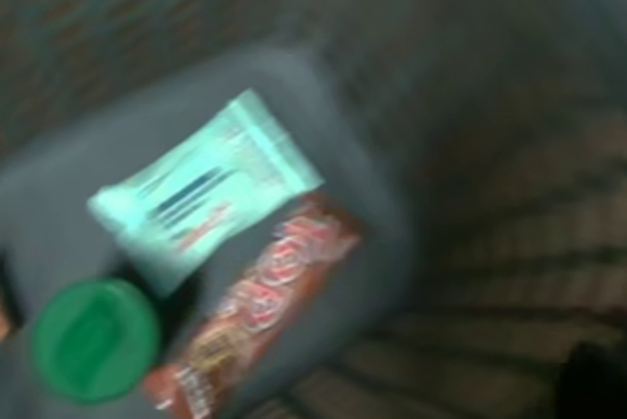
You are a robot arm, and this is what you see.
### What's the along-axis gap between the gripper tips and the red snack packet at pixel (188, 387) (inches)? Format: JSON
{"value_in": 8.8}

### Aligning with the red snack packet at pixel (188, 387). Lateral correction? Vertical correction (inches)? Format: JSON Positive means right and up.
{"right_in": -1.7, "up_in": -9.4}

